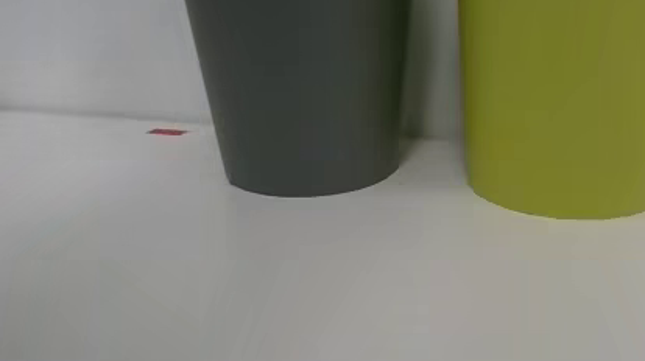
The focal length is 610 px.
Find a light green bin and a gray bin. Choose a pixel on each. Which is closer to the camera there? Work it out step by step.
Light green bin: at (592, 28), depth ≈ 37.9 cm
Gray bin: at (298, 28), depth ≈ 43.2 cm
Comparison: 37.9 < 43.2
Closer to the camera: light green bin
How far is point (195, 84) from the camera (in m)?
0.705
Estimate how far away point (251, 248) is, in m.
0.421
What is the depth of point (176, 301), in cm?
35.9
